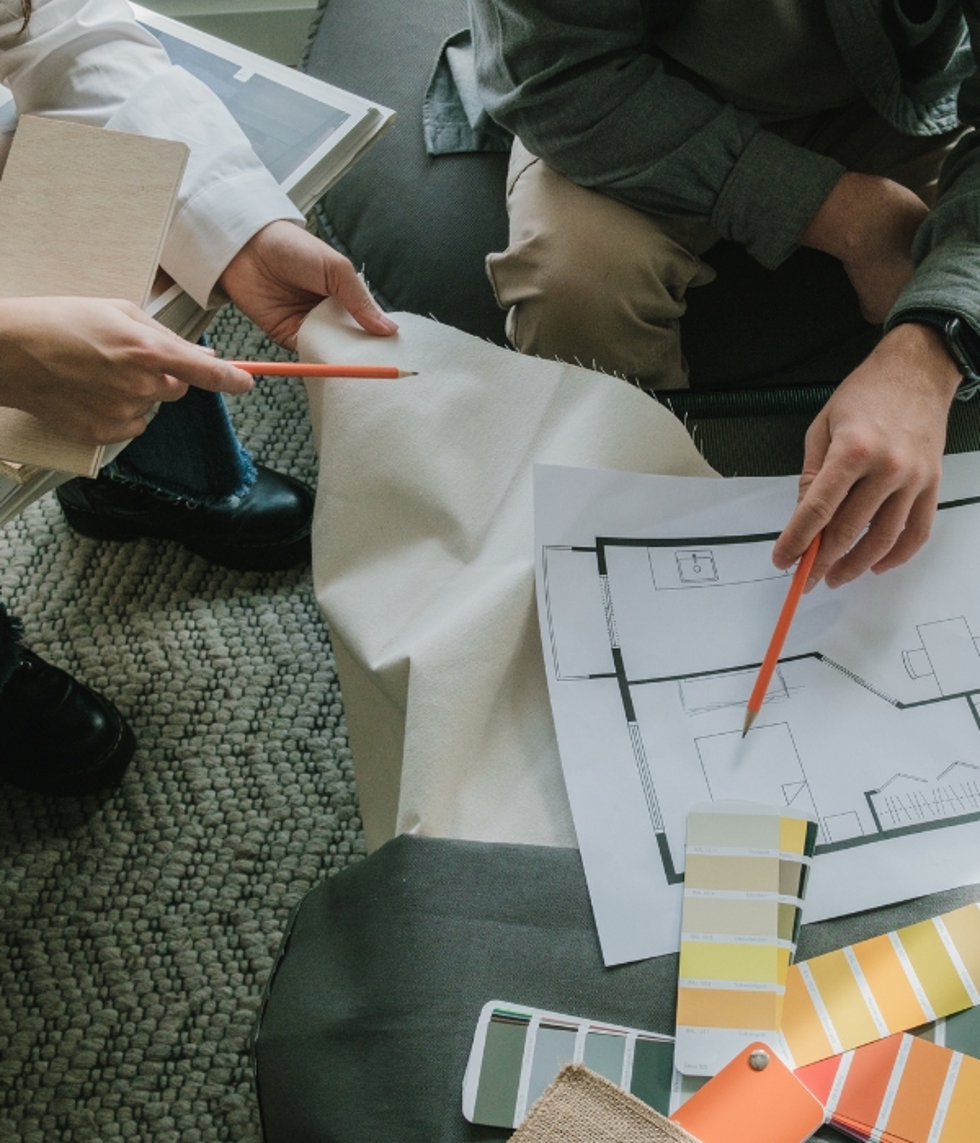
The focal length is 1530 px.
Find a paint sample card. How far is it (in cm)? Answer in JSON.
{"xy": [737, 926], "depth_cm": 84.2}
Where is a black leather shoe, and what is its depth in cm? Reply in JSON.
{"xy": [201, 529], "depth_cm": 144.2}
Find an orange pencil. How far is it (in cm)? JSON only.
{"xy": [779, 634], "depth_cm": 90.7}
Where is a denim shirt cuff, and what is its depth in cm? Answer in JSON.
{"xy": [773, 196], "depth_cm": 104.8}
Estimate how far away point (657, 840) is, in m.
0.874
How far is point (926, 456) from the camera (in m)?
0.921
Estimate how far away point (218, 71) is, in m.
1.116
